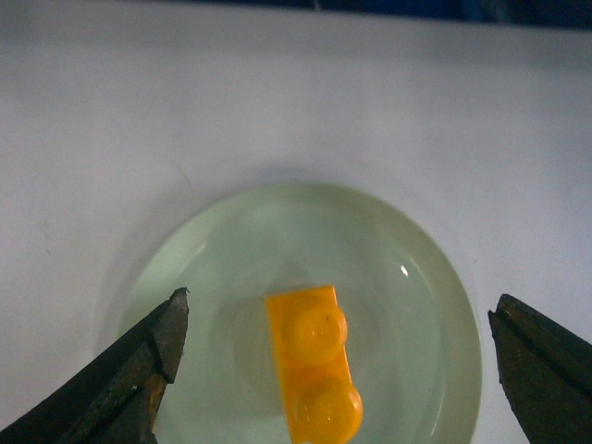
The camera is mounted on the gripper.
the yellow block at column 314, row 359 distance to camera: 5.7 inches
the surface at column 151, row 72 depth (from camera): 8.2 inches
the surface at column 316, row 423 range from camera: 5.5 inches
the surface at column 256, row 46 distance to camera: 8.8 inches
